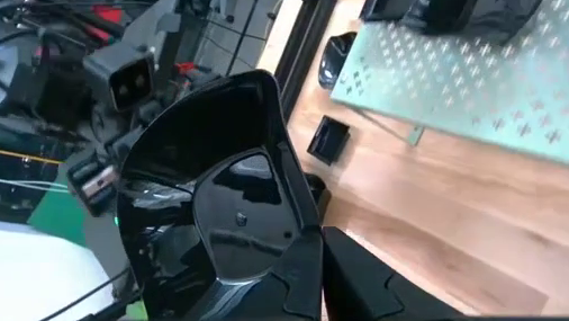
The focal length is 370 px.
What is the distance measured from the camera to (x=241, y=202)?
136mm

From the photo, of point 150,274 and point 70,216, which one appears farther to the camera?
point 70,216

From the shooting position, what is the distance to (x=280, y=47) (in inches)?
28.56

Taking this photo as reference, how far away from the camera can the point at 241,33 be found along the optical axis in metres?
3.08

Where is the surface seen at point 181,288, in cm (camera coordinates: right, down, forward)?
(-3.9, 4.9, 13.9)

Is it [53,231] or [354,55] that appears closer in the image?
[354,55]

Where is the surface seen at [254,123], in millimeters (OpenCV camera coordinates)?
(-11, -13, 134)

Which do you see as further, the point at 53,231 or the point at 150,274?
the point at 53,231

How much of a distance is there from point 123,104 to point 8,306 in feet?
9.80

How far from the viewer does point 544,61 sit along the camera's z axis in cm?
21.7

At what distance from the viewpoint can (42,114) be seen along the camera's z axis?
33.3 cm

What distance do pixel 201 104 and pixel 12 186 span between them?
11.456ft

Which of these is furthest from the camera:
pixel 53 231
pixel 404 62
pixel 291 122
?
pixel 53 231

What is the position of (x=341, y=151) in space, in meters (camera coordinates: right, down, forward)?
(0.082, -0.013, 0.523)

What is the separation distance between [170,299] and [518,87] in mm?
230

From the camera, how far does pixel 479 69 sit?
0.25 meters

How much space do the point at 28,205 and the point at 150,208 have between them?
3511 millimetres

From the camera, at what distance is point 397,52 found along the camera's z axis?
310 mm

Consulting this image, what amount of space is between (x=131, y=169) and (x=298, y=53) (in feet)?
1.83

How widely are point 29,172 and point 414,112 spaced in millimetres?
3423

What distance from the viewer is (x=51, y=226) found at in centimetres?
292.2

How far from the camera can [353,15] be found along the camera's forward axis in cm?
58.5

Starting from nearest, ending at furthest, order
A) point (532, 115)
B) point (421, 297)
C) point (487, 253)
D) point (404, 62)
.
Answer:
point (421, 297)
point (532, 115)
point (404, 62)
point (487, 253)
